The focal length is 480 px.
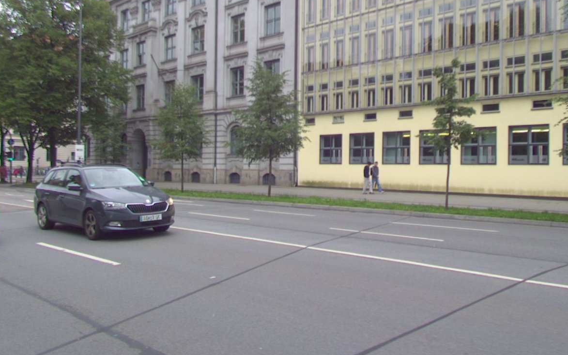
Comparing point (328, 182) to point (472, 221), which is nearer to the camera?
point (472, 221)

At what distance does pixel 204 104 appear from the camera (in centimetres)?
4112

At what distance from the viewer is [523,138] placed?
1103 inches

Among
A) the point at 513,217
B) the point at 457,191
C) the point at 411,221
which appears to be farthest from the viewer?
the point at 457,191

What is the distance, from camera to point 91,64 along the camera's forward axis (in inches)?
1566

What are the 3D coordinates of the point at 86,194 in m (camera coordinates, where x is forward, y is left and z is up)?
(10.44, 4.15, -0.34)

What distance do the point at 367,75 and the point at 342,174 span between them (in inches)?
248

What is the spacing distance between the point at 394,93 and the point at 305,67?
6684 millimetres

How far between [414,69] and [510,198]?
30.9 ft

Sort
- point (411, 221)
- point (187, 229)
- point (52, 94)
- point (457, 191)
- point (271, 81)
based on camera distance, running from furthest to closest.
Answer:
1. point (52, 94)
2. point (457, 191)
3. point (271, 81)
4. point (411, 221)
5. point (187, 229)

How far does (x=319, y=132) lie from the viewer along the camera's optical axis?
32.4m

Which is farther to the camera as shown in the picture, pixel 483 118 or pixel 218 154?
pixel 218 154

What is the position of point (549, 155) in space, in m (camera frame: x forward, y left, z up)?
(22.43, -12.67, 1.04)

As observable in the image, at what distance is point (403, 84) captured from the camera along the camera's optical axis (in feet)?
90.5

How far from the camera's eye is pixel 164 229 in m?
10.1

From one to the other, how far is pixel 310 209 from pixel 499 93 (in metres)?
13.1

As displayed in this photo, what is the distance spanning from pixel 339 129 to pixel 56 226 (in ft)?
74.1

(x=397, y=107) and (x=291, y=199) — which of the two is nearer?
(x=291, y=199)

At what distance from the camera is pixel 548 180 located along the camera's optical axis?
73.6ft

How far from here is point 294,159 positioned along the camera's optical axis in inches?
1348

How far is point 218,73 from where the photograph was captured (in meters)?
40.2

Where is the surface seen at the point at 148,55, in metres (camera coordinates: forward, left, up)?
(46.33, 12.79, 11.33)

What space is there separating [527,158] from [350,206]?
35.1 feet
